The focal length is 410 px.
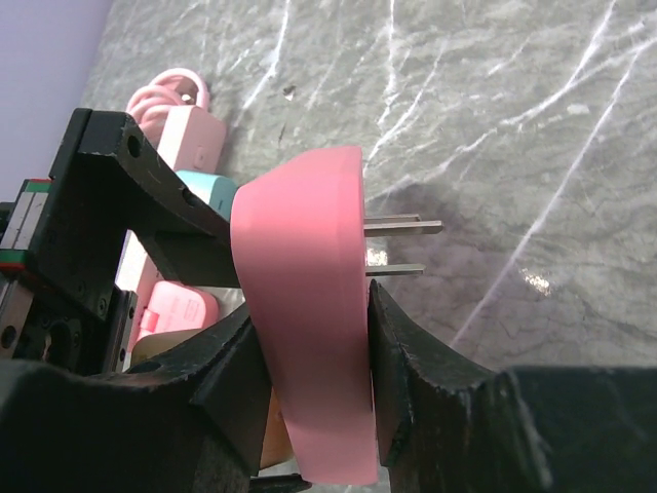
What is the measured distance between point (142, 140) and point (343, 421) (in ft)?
0.393

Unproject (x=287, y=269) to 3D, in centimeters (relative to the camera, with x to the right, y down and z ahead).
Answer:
(-1.1, 0.6, 9.0)

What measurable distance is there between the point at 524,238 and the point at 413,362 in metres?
0.131

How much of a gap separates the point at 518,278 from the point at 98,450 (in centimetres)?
17.6

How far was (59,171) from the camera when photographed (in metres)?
0.123

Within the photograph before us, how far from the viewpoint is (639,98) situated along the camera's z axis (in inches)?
6.68

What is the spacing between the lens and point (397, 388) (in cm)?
6.7

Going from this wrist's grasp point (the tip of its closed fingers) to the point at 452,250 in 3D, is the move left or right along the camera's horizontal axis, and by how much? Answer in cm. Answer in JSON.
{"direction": "right", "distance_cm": 6.4}

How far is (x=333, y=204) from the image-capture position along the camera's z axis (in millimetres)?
90

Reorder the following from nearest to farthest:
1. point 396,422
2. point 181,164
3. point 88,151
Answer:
point 396,422, point 88,151, point 181,164

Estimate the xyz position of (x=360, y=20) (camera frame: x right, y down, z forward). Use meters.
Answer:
(0.018, -0.159, 0.284)

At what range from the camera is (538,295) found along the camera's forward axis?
0.176 m

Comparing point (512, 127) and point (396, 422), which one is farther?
point (512, 127)

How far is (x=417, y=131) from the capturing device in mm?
234

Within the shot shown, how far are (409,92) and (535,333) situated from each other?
0.504ft

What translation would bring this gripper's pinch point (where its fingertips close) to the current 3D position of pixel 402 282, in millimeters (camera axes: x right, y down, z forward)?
(41, 2, 69)

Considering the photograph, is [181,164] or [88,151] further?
[181,164]

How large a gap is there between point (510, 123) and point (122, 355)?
21.6 centimetres

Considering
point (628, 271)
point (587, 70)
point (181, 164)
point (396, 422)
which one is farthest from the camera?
point (181, 164)

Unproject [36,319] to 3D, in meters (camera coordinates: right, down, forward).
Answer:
(-0.098, 0.025, 0.130)

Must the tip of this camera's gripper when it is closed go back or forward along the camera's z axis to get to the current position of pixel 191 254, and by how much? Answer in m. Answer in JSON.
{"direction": "forward", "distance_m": 0.034}

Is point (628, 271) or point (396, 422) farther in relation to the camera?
point (628, 271)

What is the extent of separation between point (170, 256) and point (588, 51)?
0.215m

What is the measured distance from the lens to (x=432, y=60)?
239 mm

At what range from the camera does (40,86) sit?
63.5 centimetres

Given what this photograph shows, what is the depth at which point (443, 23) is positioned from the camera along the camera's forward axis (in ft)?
0.787

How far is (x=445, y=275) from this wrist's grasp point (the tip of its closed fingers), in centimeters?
8.2
